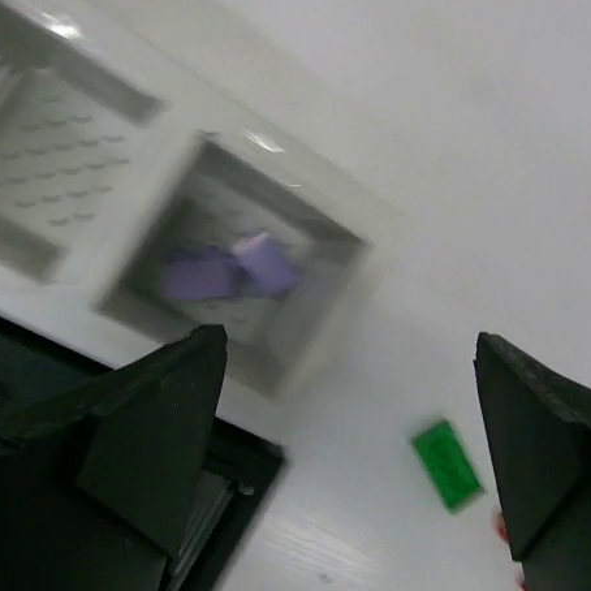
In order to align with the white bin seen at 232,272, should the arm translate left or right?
Left.
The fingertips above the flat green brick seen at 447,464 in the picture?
Yes.
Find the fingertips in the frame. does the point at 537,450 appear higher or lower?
Lower.
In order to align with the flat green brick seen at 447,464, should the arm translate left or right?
Right.
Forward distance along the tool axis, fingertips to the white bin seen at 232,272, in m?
~0.093 meters.
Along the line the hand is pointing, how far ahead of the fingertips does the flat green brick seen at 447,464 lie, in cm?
~5.1 centimeters.
